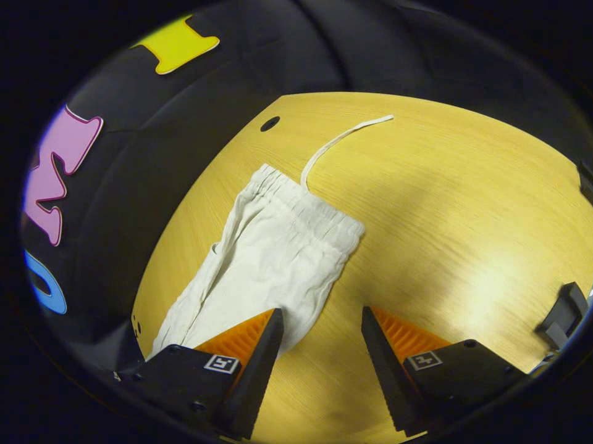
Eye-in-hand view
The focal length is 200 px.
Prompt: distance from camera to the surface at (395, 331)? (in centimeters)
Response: about 9.0 cm

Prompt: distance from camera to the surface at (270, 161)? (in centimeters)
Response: about 31.6 cm

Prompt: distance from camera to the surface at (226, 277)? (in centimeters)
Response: about 23.4 cm

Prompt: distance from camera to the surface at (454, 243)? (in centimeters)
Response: about 11.9 cm

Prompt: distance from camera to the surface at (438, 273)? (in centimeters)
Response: about 11.8 cm

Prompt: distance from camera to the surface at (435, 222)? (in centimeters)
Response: about 13.6 cm

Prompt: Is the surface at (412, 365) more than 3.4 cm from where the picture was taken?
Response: yes

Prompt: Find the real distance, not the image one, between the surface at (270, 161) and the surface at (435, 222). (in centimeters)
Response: about 26.7 cm

